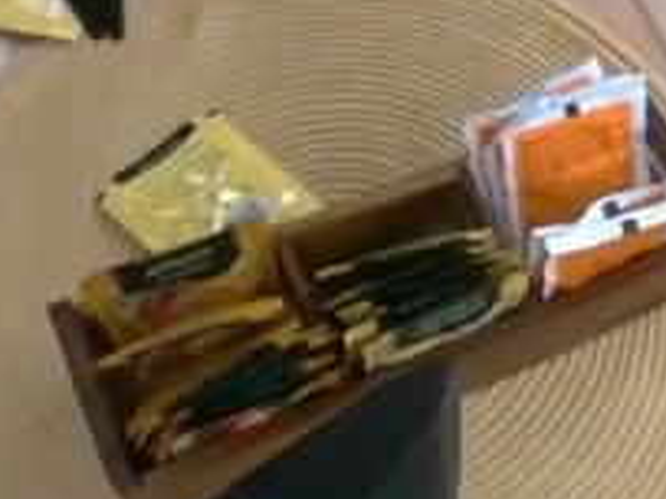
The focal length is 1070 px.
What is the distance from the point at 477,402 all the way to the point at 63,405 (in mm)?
160

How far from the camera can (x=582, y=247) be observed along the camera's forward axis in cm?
37.7

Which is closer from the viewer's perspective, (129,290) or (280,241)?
(129,290)

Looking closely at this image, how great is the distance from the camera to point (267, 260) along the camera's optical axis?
1.337 feet

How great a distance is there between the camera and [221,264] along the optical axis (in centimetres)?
39.7

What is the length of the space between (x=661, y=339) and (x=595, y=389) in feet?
0.12

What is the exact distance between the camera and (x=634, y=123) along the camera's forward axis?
415 millimetres

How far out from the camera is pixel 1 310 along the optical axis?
18.63 inches

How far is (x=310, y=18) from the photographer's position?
532 millimetres

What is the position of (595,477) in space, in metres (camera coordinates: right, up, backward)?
(0.104, -0.091, -0.419)

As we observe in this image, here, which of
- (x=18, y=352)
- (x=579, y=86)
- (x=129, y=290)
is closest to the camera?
(x=129, y=290)

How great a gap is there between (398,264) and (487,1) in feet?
0.64

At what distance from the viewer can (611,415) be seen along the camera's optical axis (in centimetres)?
43.0

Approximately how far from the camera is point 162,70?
0.52m

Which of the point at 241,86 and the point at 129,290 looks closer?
the point at 129,290

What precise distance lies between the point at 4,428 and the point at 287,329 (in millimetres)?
133

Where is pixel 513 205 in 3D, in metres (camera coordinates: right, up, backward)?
(0.071, 0.017, -0.417)
